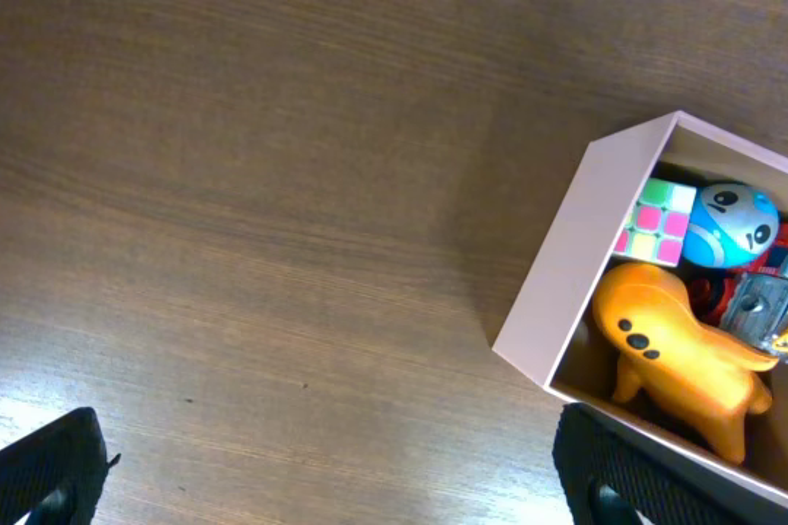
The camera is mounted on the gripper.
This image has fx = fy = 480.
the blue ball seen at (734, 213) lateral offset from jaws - 27 centimeters to the right
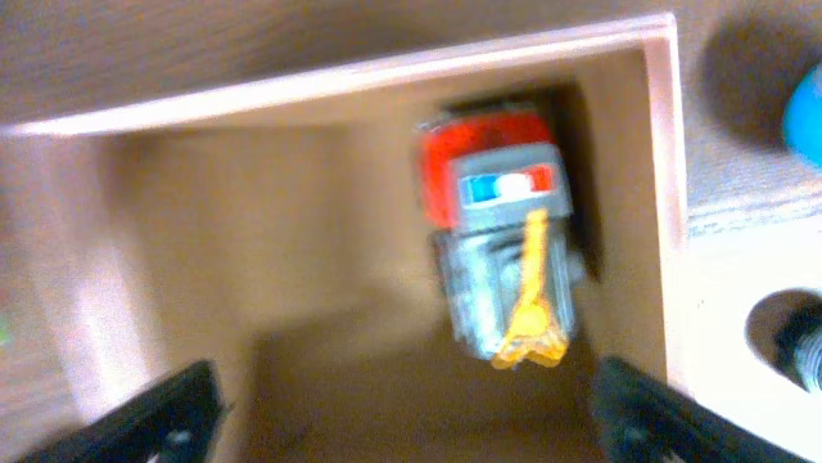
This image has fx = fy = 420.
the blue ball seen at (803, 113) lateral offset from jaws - 18 centimeters to the right
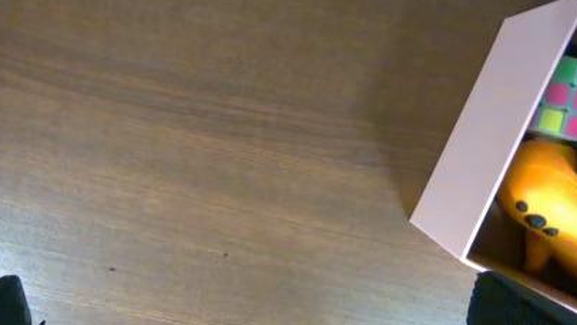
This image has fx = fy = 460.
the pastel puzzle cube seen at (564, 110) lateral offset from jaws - 22 centimeters to the right
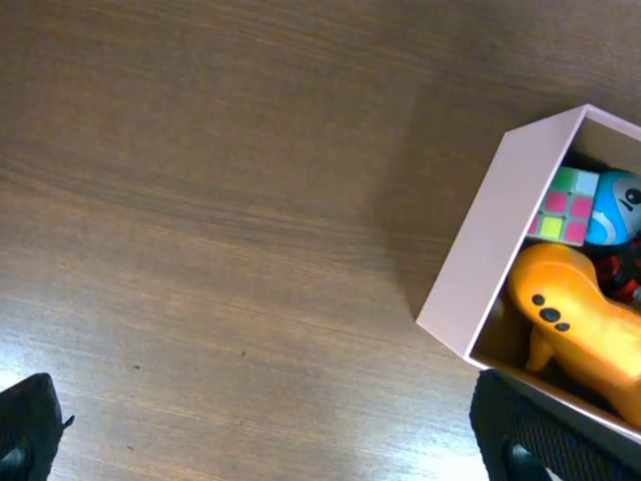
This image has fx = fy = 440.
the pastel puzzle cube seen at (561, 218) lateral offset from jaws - 22 centimeters to the right
